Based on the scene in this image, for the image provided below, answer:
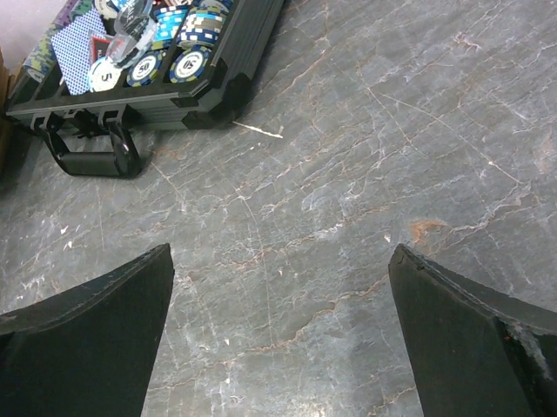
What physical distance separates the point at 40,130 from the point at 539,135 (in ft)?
1.45

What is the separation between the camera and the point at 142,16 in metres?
0.36

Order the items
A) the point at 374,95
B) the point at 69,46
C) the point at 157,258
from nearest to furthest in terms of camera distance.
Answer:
the point at 157,258, the point at 374,95, the point at 69,46

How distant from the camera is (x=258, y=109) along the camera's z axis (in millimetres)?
326

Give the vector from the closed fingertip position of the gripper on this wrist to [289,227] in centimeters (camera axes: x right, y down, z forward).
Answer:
(0.7, -0.4, 11.1)

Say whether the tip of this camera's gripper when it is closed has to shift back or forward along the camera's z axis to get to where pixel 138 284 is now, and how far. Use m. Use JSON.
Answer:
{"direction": "back", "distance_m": 0.036}

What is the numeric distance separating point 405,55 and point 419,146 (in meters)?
0.08

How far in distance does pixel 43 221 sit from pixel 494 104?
1.451 ft

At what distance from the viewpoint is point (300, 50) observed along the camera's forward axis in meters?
0.33

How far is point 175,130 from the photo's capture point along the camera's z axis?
36.9 centimetres

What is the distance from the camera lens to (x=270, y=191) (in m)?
0.28

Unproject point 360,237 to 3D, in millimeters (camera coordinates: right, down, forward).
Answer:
(51, 18, 233)

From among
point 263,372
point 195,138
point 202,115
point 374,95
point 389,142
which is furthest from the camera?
point 195,138

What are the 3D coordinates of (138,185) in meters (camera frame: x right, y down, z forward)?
(-0.133, -0.022, 0.361)

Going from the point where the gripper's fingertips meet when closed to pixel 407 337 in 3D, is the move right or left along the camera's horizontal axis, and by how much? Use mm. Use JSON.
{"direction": "right", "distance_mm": 44}

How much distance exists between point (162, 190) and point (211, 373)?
0.556ft

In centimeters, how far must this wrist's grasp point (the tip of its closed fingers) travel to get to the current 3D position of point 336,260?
9.4

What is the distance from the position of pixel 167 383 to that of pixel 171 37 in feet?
0.93

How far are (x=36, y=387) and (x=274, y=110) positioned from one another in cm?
27.6

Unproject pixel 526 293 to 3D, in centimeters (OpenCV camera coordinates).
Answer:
(12.1, 4.1, 18.0)

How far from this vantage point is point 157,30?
1.129 ft

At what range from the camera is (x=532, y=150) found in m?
0.21

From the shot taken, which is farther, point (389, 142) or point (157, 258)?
point (389, 142)

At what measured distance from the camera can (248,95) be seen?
13.37 inches

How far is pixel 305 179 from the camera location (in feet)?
0.89

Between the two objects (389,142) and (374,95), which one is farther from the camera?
(374,95)

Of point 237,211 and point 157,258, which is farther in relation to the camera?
point 237,211
